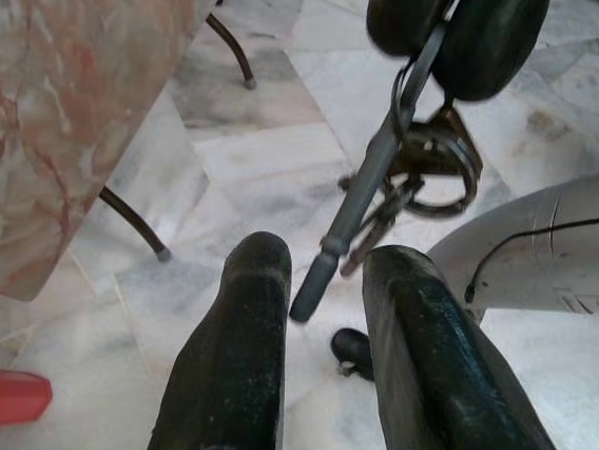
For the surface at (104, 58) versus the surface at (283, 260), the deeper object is the surface at (104, 58).
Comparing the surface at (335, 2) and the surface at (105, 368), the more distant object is the surface at (335, 2).
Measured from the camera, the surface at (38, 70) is 446 mm away.
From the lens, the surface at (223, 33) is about 904 mm away.
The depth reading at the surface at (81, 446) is 699 mm.
